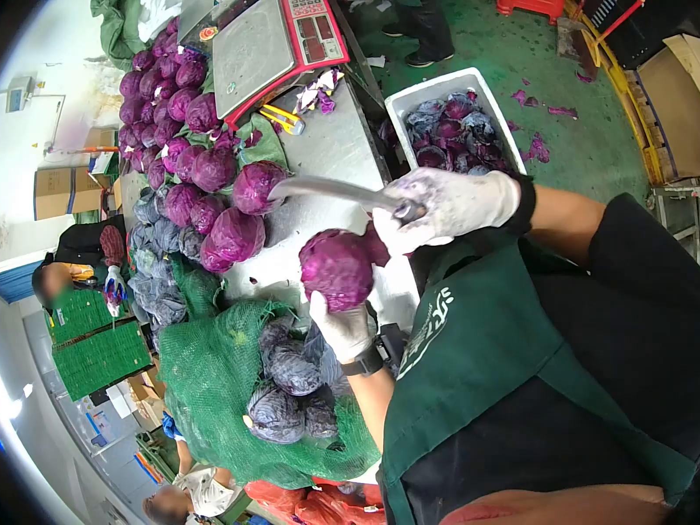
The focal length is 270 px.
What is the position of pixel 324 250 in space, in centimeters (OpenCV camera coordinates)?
(-3.2, -1.5, 33.9)

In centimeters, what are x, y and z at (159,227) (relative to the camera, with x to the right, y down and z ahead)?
(-60.4, -10.6, 68.6)

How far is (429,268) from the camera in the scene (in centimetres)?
52.0

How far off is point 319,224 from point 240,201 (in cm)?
16.8

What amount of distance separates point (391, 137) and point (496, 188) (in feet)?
2.986

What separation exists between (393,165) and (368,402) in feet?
3.002

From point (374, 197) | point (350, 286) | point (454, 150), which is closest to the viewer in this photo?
point (374, 197)

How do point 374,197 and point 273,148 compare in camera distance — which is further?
point 273,148

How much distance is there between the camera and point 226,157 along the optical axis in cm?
54.8

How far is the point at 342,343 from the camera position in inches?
14.77

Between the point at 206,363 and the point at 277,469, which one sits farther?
the point at 277,469

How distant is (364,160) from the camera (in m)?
0.487

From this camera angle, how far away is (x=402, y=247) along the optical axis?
0.241 metres

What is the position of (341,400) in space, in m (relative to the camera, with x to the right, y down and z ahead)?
(-0.022, 0.295, 0.525)

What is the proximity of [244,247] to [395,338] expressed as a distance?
34.6cm

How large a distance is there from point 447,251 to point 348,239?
0.808 feet

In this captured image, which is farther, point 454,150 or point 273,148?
point 454,150

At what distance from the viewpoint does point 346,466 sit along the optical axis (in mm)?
543

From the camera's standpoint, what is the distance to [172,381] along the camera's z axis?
54.6 centimetres

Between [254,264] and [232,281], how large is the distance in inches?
4.55

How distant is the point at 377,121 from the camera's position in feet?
3.331

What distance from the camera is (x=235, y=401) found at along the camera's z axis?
53.3cm

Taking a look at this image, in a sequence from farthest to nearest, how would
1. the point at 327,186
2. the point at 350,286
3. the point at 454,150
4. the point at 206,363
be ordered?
the point at 454,150
the point at 206,363
the point at 350,286
the point at 327,186
